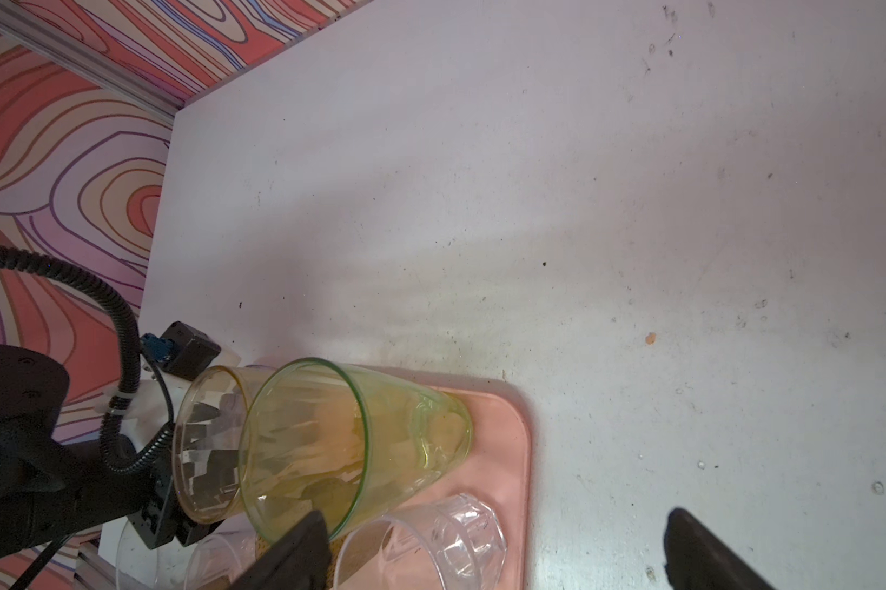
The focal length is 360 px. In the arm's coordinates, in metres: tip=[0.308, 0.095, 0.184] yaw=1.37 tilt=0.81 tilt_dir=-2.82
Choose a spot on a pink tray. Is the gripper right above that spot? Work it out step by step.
Pink tray: pixel (491, 476)
Where the gripper would land: (604, 452)
Gap right in the picture ≈ -0.085 m
Gap up in the picture ≈ -0.019 m
Picture right, in the arm's axes = (cos(yaw), sin(yaw)) = (cos(1.37), sin(1.37)) = (0.199, 0.980)
Picture up, in the arm's axes = (-sin(yaw), cos(yaw)) = (-0.980, 0.199)
Move = gap right × picture right + gap up × picture up = -0.085 × (0.199, 0.980) + (-0.019) × (-0.980, 0.199) = (0.002, -0.087) m
Target = tip + move = (0.308, 0.095) + (0.002, -0.087) = (0.310, 0.008) m
Distance to move = √(0.002² + (-0.087)²) = 0.087 m
Lined up (within 0.02 m)? 0.087 ≥ 0.02, so no
